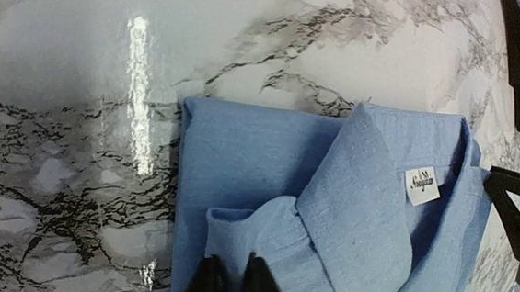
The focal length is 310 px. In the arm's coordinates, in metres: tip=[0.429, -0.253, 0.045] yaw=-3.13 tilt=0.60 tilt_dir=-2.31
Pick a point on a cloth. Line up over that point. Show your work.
Cloth: at (302, 190)
Spot straight below the gripper: (234, 271)
Gap right in the image ≈ 0.042 m
Gap up in the image ≈ 0.018 m
Image right, in the arm's axes = (cos(yaw), sin(yaw)) = (cos(-3.13), sin(-3.13)) = (-1.000, -0.012)
Image up, in the arm's axes = (-sin(yaw), cos(yaw)) = (0.012, -1.000)
Move = gap right × image right + gap up × image up = 0.042 × (-1.000, -0.012) + 0.018 × (0.012, -1.000) = (-0.042, -0.019) m
New position = tip + move = (0.429, -0.253) + (-0.042, -0.019) = (0.387, -0.272) m
Length of the move = √((-0.042)² + (-0.019)²) = 0.046 m
Lined up before the move (within 0.02 m)? 0.046 ≥ 0.02, so no
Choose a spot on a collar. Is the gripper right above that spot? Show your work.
Collar: at (361, 241)
Spot straight below the gripper: (234, 271)
Gap right in the image ≈ 0.069 m
Gap up in the image ≈ -0.011 m (as if seen from straight overhead; perspective puts the point's pixel above the landing spot)
Image right, in the arm's axes = (cos(yaw), sin(yaw)) = (cos(-3.13), sin(-3.13)) = (-1.000, -0.012)
Image up, in the arm's axes = (-sin(yaw), cos(yaw)) = (0.012, -1.000)
Move = gap right × image right + gap up × image up = 0.069 × (-1.000, -0.012) + (-0.011) × (0.012, -1.000) = (-0.069, 0.010) m
New position = tip + move = (0.429, -0.253) + (-0.069, 0.010) = (0.360, -0.243) m
Length of the move = √((-0.069)² + 0.010²) = 0.070 m
Lined up (within 0.02 m)? 0.070 ≥ 0.02, so no
